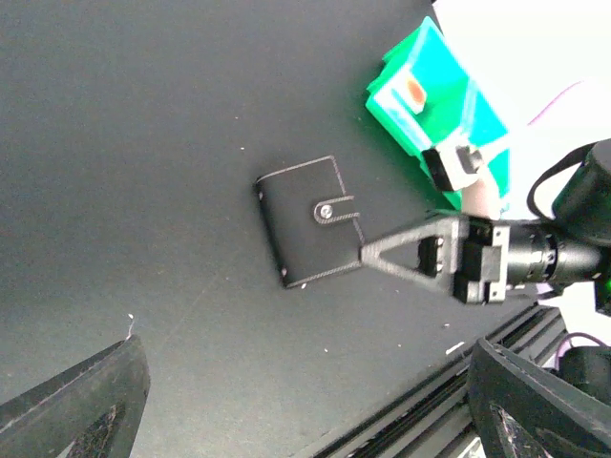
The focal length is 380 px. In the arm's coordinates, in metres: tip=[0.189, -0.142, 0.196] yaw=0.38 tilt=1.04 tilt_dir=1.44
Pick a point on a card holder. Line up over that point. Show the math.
Card holder: at (310, 215)
Spot straight below the gripper: (113, 374)
Gap right in the image ≈ 0.124 m
Gap up in the image ≈ 0.133 m
Image right, in the arm's axes = (cos(yaw), sin(yaw)) = (cos(0.38), sin(0.38)) = (0.929, 0.371)
Image up, in the arm's axes = (-sin(yaw), cos(yaw)) = (-0.371, 0.929)
Move = gap right * image right + gap up * image up = 0.124 * (0.929, 0.371) + 0.133 * (-0.371, 0.929) = (0.066, 0.170) m
Goal = tip + move = (0.189, -0.142) + (0.066, 0.170) = (0.255, 0.028) m
Length of the move = sqrt(0.066^2 + 0.170^2) = 0.182 m
Lined up before the move (within 0.02 m)? 0.182 >= 0.02, so no
